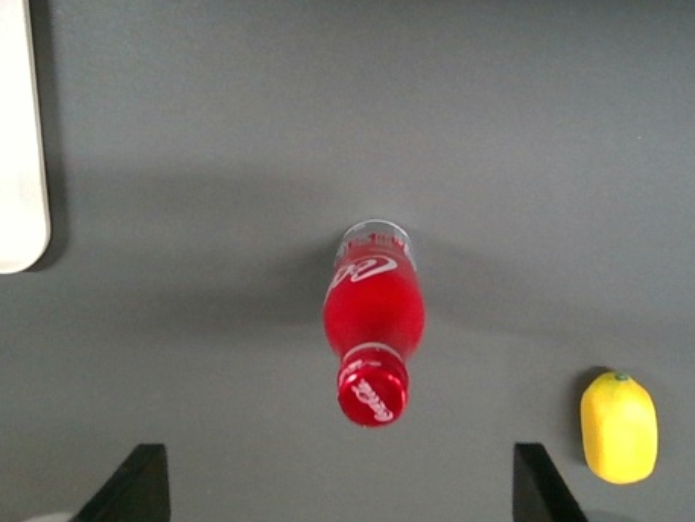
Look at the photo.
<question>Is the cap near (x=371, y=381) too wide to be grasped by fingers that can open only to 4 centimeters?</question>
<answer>No</answer>
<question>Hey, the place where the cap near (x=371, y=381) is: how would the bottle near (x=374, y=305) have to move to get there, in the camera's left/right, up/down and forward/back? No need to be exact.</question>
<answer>Left: 0 centimeters, down: 2 centimeters and back: 5 centimeters</answer>
